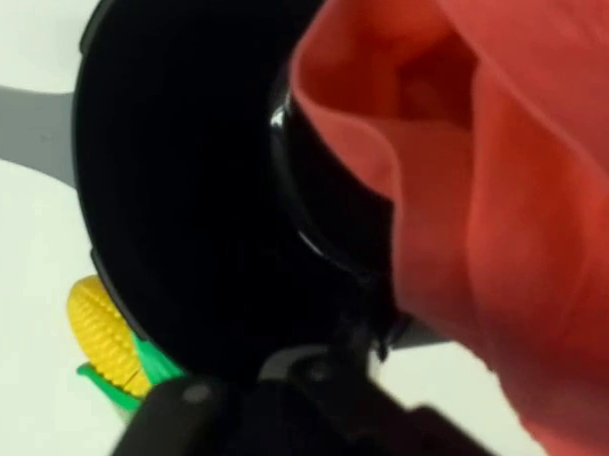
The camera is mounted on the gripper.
Q: How far back from the lens is pixel [519, 188]? (in centimeters)
A: 12 cm
Q: How far is pixel [457, 393] from me, looking through this camera? (in centimeters)
A: 26 cm
Q: Please compute the straight-line distance between pixel [457, 393] and pixel [439, 448]. (in centimeters)
A: 18 cm
Q: Distance of pixel [392, 360] from the lens? (in centimeters)
A: 28 cm
Q: Estimate depth: pixel [90, 283]. (in centimeters)
A: 29 cm
